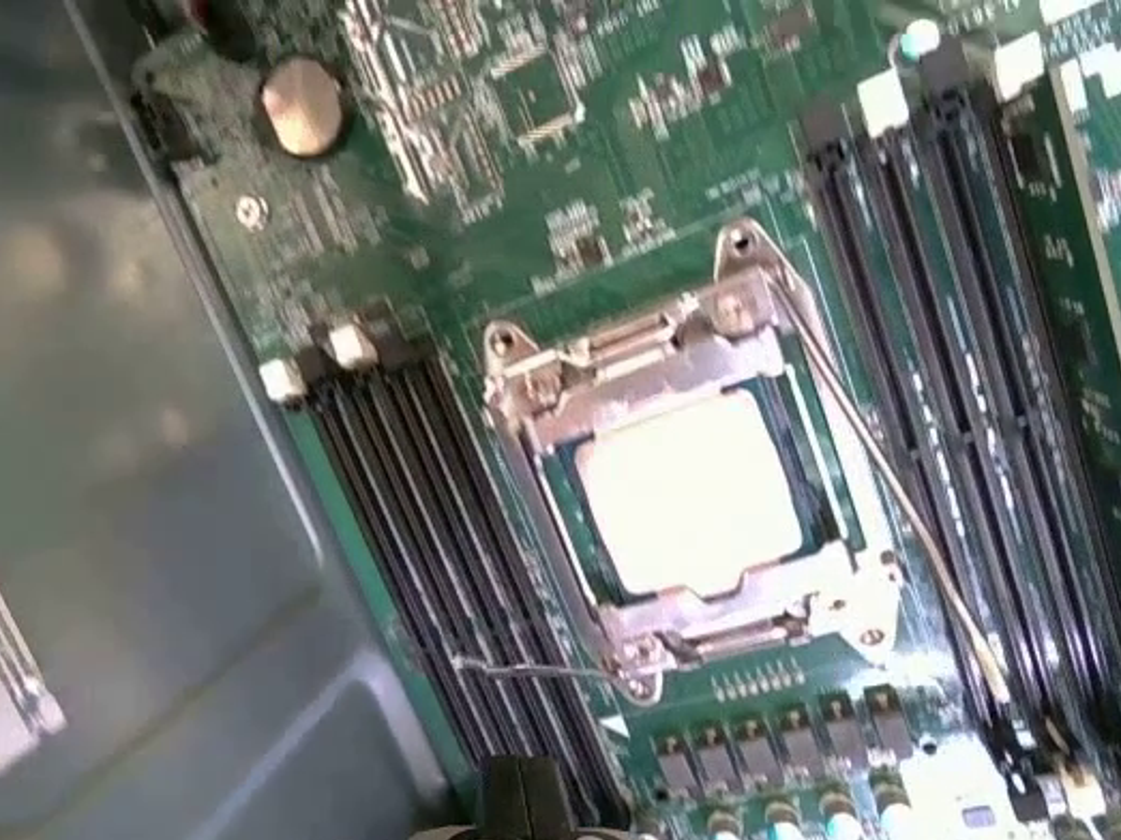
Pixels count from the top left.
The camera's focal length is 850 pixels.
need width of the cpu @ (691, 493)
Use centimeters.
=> 4.2 cm or so.
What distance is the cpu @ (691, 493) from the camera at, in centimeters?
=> I'd say 18.9 cm.
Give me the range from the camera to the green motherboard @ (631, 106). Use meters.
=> The green motherboard @ (631, 106) sits about 0.175 m away.
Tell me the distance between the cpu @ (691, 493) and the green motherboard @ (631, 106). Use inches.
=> Around 3.3 in.
